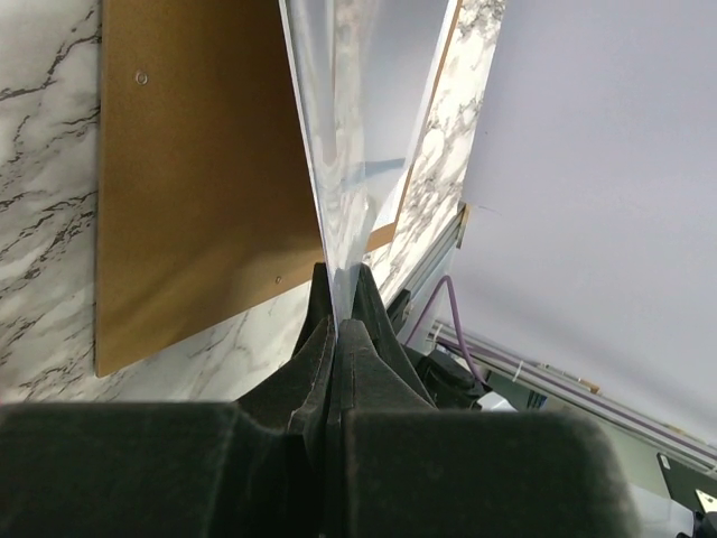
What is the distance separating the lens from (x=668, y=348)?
2.182ft

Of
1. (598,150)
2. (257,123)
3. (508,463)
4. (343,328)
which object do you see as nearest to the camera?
(508,463)

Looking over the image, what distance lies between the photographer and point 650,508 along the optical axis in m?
0.367

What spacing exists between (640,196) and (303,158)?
0.495 metres

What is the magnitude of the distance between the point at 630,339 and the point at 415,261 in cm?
39.5

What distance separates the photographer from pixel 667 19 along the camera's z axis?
1.435 feet

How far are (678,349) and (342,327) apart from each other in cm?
72.1

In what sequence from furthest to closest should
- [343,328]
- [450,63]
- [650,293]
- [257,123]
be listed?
[650,293] > [450,63] > [257,123] > [343,328]

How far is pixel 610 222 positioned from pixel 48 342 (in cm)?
63.5

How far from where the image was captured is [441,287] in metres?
0.792

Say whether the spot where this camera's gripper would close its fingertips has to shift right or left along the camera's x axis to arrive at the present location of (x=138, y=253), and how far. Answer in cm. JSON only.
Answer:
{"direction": "left", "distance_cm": 8.2}

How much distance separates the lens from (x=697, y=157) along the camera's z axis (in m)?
0.496

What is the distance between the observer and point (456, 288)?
0.812 m

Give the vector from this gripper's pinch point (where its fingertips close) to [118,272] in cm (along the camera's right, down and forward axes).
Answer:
(-8.7, -1.9, 1.8)

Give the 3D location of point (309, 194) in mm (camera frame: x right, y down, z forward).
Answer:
(-32, -49, 269)

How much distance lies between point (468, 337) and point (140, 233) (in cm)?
76.2

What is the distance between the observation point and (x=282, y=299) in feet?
0.984

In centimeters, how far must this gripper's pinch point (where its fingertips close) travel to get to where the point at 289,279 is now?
14.7

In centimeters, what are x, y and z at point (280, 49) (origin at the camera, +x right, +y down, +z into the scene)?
(-3.6, -10.1, 19.5)

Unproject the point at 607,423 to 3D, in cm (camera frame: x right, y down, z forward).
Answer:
(43.9, 26.5, 77.5)

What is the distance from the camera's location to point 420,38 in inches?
12.47

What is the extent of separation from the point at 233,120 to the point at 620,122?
0.499 meters

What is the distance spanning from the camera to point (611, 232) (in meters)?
0.601

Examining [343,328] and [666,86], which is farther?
[666,86]

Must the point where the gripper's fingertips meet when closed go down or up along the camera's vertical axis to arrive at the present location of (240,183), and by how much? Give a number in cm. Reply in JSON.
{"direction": "up", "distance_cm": 6.2}

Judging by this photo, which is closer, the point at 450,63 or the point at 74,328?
the point at 74,328

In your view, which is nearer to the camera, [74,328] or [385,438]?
[385,438]
